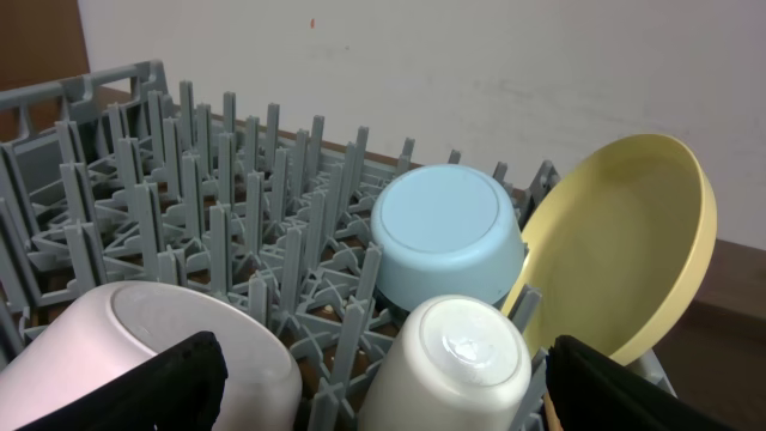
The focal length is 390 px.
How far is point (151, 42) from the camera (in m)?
0.581
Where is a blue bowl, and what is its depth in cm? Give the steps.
Location: (445, 235)
Endpoints: (377, 244), (519, 229)
Size in pixels = sqrt((519 - 377)^2 + (244 - 229)^2) = 143 px
Physical size: about 9.3 cm
Depth = focal length * physical size / size in pixels = 390 * 9.3 / 143 = 25.4 cm
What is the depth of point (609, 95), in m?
0.538
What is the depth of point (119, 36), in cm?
58.3
